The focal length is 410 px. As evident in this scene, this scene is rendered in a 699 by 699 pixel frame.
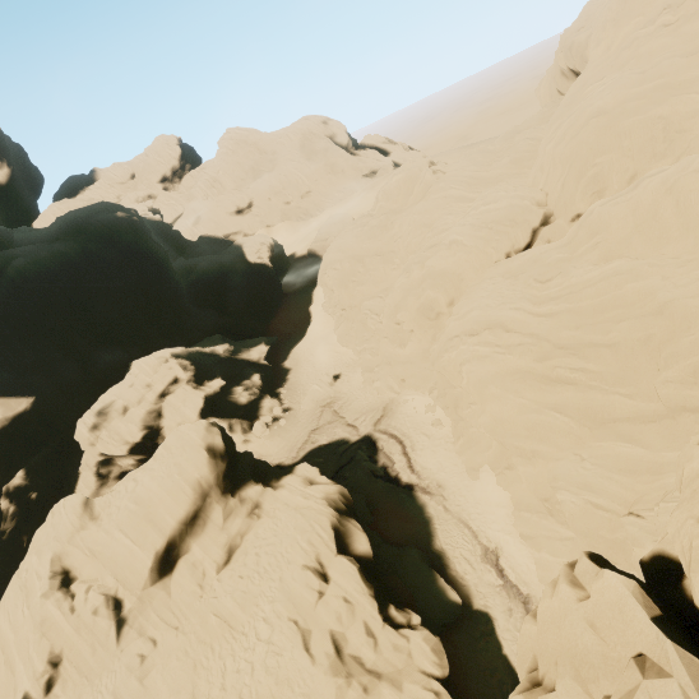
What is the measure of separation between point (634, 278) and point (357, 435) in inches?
927

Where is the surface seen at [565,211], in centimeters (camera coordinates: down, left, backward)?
(-948, -1461, -2811)

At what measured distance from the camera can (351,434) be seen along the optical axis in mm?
36782

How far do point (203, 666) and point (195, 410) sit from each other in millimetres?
23706

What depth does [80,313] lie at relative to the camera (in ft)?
162

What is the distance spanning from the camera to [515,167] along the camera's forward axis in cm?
3586

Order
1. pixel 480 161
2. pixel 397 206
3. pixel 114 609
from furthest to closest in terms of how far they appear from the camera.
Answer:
pixel 397 206
pixel 480 161
pixel 114 609

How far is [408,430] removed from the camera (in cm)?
3422

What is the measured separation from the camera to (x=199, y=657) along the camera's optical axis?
59.9 feet

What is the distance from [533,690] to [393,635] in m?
14.2

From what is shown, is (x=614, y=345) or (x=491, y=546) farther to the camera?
(x=491, y=546)

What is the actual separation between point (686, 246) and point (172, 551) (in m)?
28.8

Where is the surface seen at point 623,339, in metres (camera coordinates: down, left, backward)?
(-0.50, -12.55, -19.45)

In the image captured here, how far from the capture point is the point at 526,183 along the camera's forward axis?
32971mm

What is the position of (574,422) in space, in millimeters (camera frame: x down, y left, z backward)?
(3521, -10943, -20672)

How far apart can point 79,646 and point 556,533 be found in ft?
76.2

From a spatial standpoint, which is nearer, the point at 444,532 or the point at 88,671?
the point at 88,671

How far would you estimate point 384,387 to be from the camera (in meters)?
38.9

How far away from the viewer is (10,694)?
1794 centimetres

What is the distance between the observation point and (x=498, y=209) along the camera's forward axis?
29.6m

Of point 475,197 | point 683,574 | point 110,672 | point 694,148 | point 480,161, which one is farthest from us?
point 480,161

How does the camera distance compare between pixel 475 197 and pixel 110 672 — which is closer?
pixel 110 672

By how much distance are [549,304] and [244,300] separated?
47.5 meters
